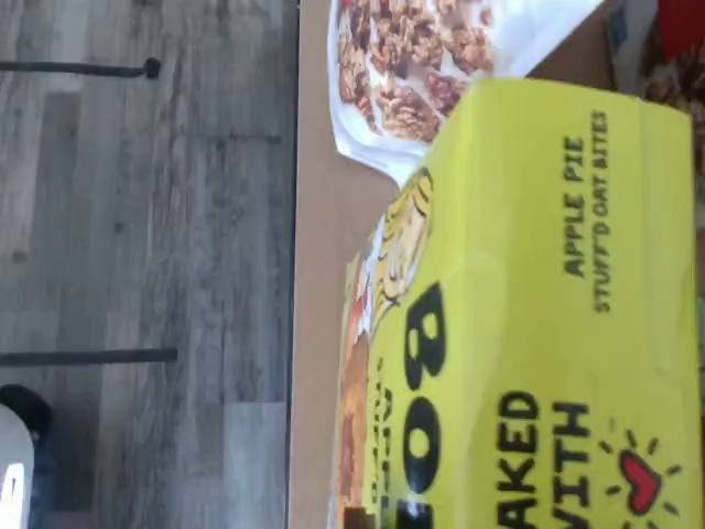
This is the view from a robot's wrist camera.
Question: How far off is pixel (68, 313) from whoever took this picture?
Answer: roughly 38.5 in

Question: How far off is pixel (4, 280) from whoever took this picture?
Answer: roughly 38.7 in

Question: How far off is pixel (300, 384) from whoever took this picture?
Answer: roughly 10.5 in

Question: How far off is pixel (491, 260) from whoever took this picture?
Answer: roughly 4.5 in

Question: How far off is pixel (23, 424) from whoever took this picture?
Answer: roughly 27.8 in

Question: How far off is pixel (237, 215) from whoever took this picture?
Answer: roughly 41.0 in

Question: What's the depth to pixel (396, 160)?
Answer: roughly 10.8 in

